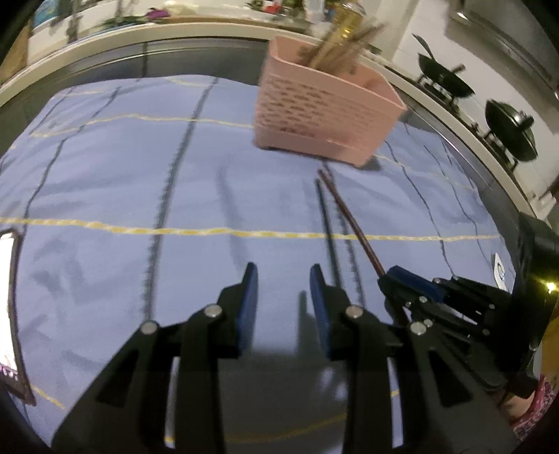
Q: Locate a brown chopstick and estimate the distance from the camera (centimetres).
A: column 349, row 220, 21 cm
Q: Where in the image do you see a wok, and how far from the camera (in centimetres)?
A: column 444, row 82, 55 cm
Q: Give a pixel on the black chopstick, and its distance along the optical axis in centimetres.
A: column 327, row 227, 19 cm
